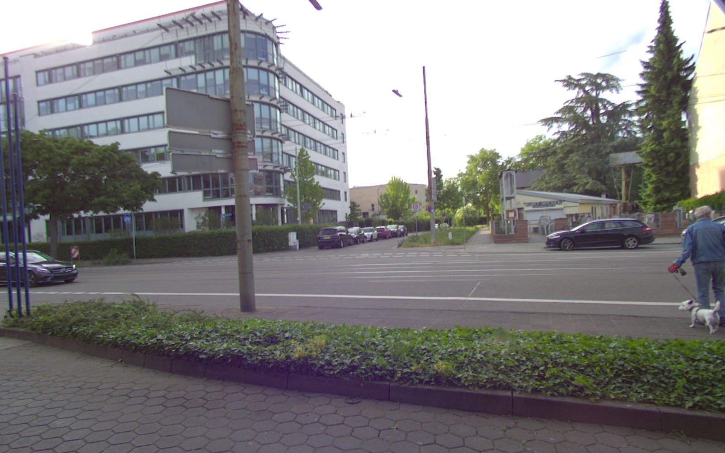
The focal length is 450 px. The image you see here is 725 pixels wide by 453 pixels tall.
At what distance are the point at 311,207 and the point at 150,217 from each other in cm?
1981

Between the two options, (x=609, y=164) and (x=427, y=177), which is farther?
(x=609, y=164)

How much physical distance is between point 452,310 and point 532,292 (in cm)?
261

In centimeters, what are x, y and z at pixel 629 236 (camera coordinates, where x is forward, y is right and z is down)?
(2315, 1320, 48)

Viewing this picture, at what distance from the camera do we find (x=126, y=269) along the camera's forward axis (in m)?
25.9

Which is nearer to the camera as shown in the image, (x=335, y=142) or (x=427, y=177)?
(x=427, y=177)

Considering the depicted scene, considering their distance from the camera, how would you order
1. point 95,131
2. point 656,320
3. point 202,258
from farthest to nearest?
point 95,131
point 202,258
point 656,320

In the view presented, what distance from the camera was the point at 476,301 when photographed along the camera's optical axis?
1001 centimetres

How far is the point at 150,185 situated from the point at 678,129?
43.1m

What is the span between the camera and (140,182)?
3177 centimetres

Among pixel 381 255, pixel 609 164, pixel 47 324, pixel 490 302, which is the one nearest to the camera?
pixel 47 324

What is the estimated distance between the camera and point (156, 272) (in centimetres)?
2282

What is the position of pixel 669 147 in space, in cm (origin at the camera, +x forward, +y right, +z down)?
(4004, 2610, -654)

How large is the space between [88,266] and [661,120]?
47902 mm

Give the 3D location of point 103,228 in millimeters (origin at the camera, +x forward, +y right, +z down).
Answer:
(44409, -26419, 238)

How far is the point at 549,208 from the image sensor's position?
4267cm

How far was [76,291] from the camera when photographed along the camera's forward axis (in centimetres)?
1570

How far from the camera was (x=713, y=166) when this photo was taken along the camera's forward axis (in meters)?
34.6

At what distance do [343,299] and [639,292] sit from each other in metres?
6.55

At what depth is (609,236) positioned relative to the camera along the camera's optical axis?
2319cm

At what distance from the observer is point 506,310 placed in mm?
9089

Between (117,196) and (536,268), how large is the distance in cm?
2691

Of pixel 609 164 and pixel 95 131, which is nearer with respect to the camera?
pixel 95 131
